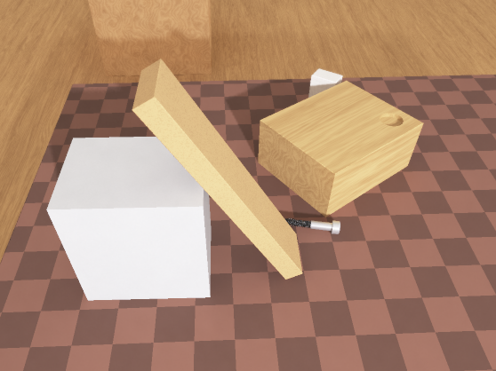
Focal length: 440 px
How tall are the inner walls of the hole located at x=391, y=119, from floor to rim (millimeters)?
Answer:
5
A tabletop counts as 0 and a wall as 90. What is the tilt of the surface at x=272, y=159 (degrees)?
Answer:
90
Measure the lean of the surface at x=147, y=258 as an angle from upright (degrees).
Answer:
0
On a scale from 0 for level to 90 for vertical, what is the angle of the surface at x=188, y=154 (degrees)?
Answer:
90
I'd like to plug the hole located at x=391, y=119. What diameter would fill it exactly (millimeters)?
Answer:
23
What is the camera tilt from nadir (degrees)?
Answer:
47
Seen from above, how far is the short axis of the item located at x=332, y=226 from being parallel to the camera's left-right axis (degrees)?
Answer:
83
